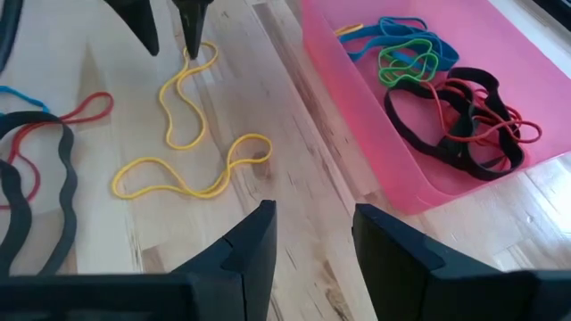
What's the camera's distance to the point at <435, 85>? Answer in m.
0.323
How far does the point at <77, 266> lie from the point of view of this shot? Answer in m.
0.207
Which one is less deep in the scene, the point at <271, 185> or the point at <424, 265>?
point at <424, 265>
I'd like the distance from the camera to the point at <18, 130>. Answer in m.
0.251
